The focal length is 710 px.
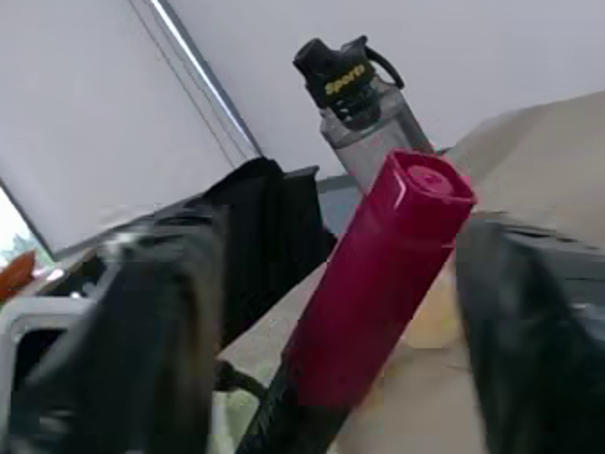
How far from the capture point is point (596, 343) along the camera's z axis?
6.7cm

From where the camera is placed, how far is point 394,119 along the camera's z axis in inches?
25.83

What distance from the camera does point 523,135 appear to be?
73.0 cm

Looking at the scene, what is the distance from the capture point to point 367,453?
0.401m

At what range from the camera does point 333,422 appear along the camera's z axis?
0.125 meters

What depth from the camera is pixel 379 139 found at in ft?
2.179
